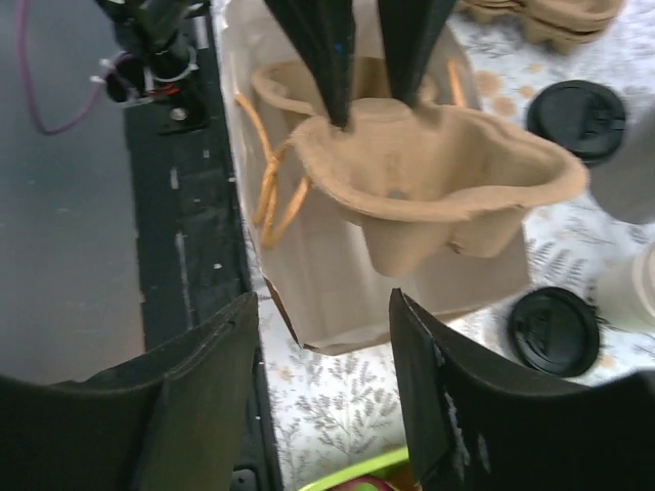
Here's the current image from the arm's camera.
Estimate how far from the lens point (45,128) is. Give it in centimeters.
Somewhere near 54.1 centimeters.
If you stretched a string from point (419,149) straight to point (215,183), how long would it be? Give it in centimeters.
They're about 35.3 centimeters apart.
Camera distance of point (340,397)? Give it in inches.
I'd say 16.8 inches.
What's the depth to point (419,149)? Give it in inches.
It's roughly 8.1 inches from the lens.
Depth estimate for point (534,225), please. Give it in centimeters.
Somewhere near 46.2 centimeters.
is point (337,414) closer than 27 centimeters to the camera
no
